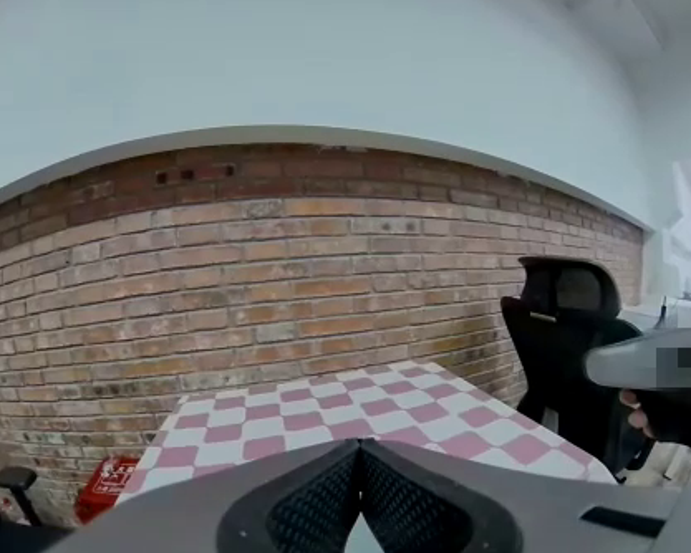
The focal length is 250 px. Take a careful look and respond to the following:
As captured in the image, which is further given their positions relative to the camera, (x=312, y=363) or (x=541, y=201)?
(x=541, y=201)

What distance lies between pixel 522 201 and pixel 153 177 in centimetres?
131.5

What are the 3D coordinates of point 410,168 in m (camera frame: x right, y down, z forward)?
(0.205, -0.358, 0.786)

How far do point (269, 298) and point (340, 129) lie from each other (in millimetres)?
479

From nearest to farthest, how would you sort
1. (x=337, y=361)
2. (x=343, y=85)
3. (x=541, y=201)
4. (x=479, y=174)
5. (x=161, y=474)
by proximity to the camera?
1. (x=161, y=474)
2. (x=343, y=85)
3. (x=337, y=361)
4. (x=479, y=174)
5. (x=541, y=201)

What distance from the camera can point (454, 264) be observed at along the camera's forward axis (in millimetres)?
835

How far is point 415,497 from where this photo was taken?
5.5 centimetres

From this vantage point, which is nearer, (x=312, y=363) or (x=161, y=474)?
(x=161, y=474)

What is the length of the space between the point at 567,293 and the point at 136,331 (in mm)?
1190

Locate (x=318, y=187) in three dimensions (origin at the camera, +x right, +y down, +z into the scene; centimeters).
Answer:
(-7.6, -25.6, 71.4)

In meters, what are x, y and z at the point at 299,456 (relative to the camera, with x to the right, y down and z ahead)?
(-0.018, 0.066, 0.078)

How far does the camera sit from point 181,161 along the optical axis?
2.016 feet

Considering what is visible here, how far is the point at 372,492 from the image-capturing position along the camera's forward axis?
75 mm

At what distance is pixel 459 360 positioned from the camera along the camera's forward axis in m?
0.850

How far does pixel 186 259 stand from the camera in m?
0.624

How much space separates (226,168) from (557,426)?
4.278ft

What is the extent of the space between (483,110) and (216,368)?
1.157 meters

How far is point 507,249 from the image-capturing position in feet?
2.966

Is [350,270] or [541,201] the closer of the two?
[350,270]

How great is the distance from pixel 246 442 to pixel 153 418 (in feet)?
1.438

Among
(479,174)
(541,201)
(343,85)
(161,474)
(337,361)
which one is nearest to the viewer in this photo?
(161,474)

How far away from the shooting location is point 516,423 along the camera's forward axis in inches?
15.46

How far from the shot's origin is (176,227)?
61.7cm
